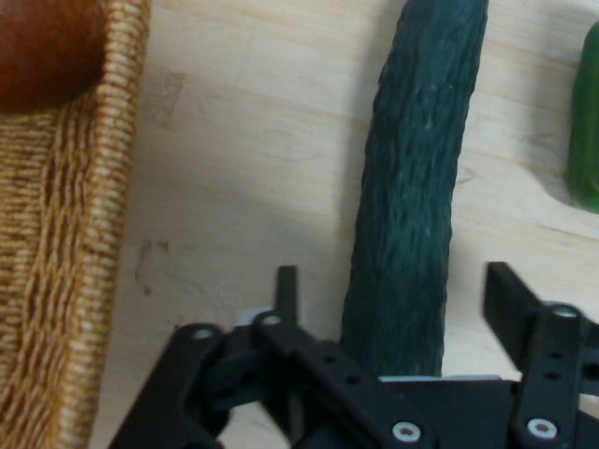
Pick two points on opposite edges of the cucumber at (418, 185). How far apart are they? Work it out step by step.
Real size ~ 3.4 cm
Opposite edges: (362, 178), (453, 190)
Size in the image = sqrt((453 - 362)**2 + (190 - 178)**2) = 92 px
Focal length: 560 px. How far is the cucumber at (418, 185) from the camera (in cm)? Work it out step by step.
Distance from the camera = focal length * real size / size in the image = 560 * 3.4 / 92 = 20.7 cm
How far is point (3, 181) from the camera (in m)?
0.217
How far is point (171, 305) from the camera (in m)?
0.225
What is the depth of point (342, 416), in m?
0.103
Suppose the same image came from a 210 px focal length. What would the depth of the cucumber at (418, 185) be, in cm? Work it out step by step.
Distance from the camera = focal length * real size / size in the image = 210 * 3.4 / 92 = 7.8 cm
